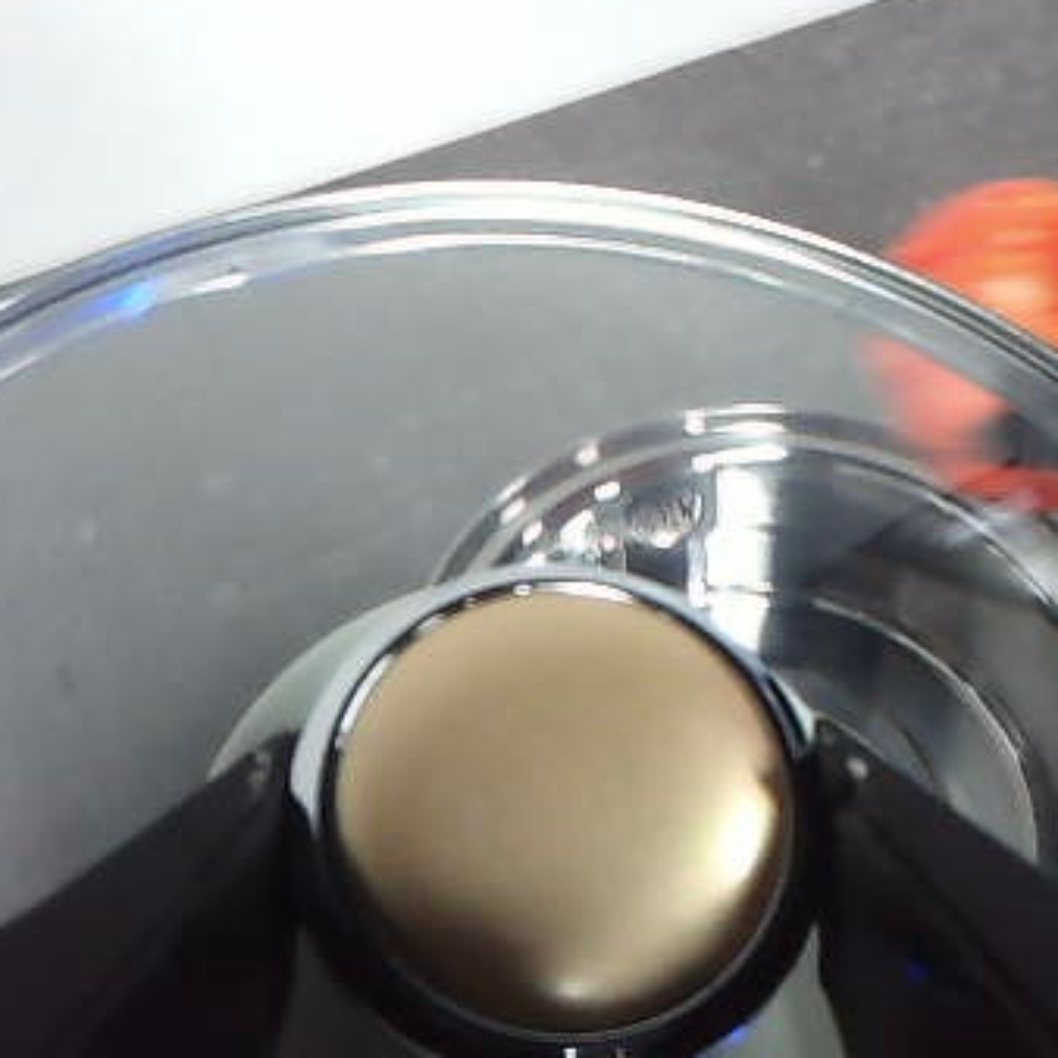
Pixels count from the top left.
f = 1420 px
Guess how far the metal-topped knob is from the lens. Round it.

11cm

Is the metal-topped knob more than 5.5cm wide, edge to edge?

no

